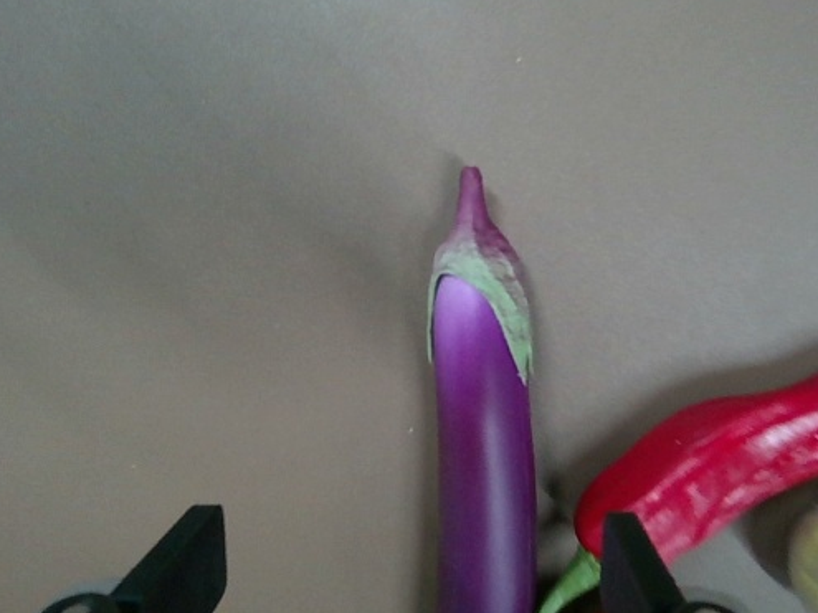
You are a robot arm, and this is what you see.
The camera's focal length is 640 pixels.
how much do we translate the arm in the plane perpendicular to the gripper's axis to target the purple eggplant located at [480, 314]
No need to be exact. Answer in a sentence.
Shift 1 inch right and 2 inches up.

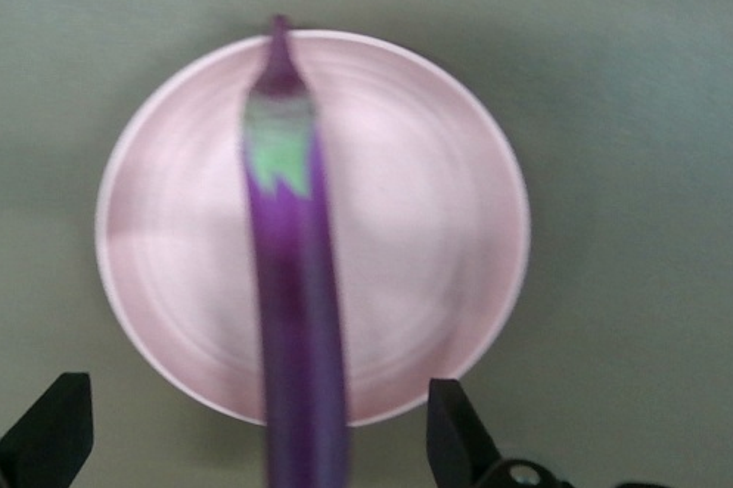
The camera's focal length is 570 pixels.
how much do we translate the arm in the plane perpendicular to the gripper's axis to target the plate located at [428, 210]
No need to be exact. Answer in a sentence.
Shift 3 inches right and 2 inches up.

